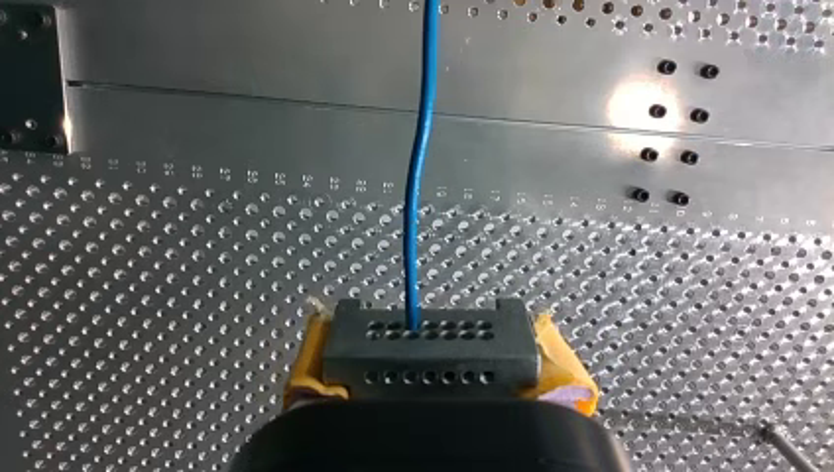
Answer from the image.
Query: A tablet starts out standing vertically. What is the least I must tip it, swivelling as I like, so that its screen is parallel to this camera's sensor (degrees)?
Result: 74
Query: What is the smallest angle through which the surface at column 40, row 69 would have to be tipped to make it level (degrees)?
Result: 1
